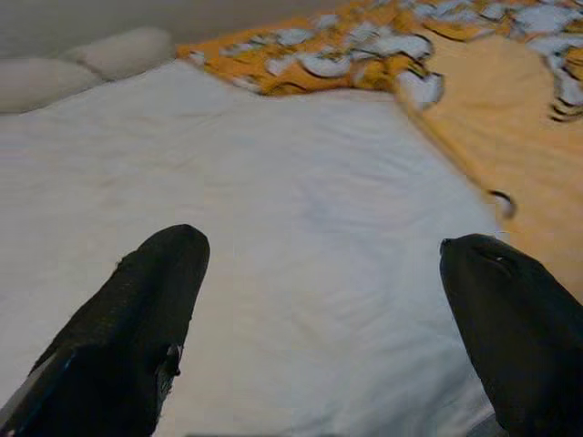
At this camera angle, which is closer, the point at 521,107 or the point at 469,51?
the point at 521,107

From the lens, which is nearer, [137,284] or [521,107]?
[137,284]

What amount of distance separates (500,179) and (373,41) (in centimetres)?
43.4

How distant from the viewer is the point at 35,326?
1.286 feet

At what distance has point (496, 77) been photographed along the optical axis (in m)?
0.572

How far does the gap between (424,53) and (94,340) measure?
72.1 cm

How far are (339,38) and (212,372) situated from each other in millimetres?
969

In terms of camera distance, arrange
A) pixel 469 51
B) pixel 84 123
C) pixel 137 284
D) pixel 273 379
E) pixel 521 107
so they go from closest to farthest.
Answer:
pixel 137 284, pixel 273 379, pixel 521 107, pixel 469 51, pixel 84 123

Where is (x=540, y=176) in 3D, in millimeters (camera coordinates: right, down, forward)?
(283, -52, 432)

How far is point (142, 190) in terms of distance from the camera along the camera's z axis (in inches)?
22.92

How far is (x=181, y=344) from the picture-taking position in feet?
0.274

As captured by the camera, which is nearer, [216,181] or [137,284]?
[137,284]

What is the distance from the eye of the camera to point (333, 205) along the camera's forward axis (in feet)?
1.559

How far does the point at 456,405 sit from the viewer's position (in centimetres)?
34.1

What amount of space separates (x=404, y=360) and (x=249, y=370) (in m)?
0.140

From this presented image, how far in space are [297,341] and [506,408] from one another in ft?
0.944

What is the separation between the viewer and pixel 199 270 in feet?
0.325

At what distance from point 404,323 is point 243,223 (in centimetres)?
22.9

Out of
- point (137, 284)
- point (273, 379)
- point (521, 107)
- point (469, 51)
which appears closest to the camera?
point (137, 284)

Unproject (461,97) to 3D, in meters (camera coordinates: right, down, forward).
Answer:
(0.254, -0.189, 0.570)

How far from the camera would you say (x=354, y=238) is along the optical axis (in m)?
0.428

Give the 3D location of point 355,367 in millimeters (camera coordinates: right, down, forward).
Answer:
(54, 129, 333)

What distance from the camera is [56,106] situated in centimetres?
100.9
